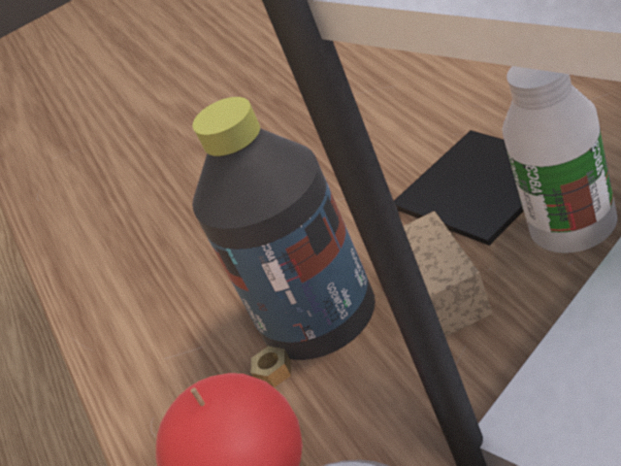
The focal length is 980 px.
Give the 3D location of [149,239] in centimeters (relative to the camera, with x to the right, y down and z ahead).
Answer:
(-11.0, 0.4, 67.8)

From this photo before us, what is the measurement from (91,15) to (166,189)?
388 millimetres

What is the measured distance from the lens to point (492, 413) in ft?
1.47

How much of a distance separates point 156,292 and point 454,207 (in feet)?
0.65

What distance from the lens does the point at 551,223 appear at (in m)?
0.52

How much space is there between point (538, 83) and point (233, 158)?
0.15 metres

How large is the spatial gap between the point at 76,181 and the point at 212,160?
32.3 cm

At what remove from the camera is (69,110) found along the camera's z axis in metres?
0.88

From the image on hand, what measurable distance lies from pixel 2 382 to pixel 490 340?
1.64 m

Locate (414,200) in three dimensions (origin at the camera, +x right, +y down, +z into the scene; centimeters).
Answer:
(6.4, -2.0, 60.1)

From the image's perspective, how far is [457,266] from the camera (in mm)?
502

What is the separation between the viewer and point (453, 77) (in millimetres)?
701

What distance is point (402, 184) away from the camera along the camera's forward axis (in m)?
0.63

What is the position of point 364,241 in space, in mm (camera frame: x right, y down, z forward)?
(20, 3, 362)

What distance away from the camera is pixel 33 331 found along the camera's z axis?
2053mm

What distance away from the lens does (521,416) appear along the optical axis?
44.0 cm

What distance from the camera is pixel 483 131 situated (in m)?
0.64
